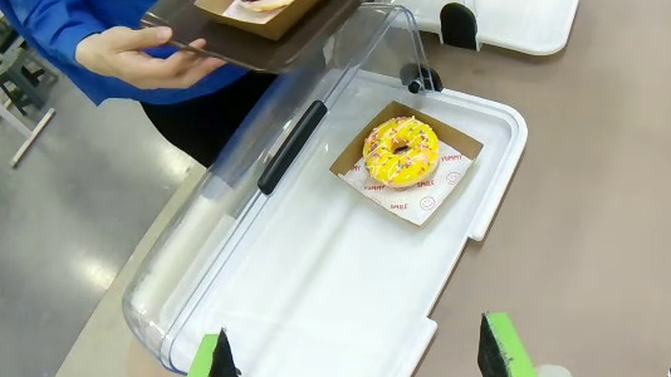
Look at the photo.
Query: How wide is the yellow donut, for grasping purposes? Report lengths in cm. Roughly is fine.
Result: I'd put it at 9 centimetres.
